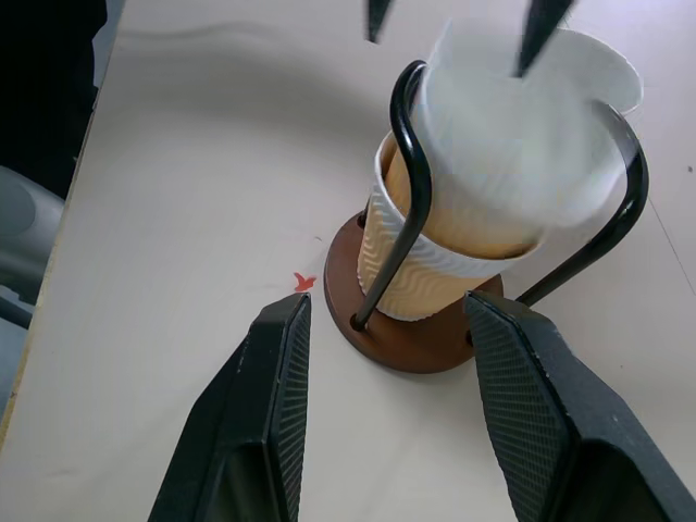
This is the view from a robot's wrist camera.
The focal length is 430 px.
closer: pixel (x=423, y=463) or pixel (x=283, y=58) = Pixel (x=423, y=463)
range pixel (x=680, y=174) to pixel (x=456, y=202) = 32.1 centimetres
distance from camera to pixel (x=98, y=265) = 22.3 centimetres
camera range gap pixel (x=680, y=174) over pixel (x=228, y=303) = 12.0 centimetres
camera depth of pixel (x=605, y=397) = 6.2 centimetres
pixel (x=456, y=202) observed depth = 13.7 centimetres
